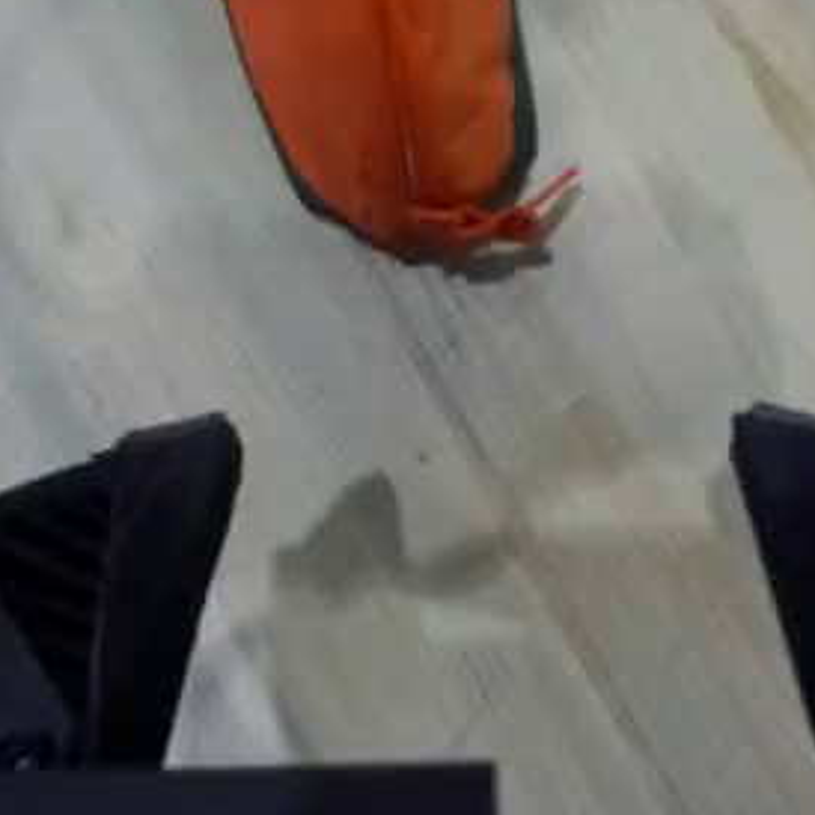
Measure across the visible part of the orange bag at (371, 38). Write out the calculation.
Real span ~ 7.6 cm
Edges: (246, 72), (514, 1)
Apparent span = sqrt((514 - 246)**2 + (72 - 1)**2) = 277 px
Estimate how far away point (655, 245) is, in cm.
34.1
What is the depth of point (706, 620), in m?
0.33
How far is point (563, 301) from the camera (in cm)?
34.0
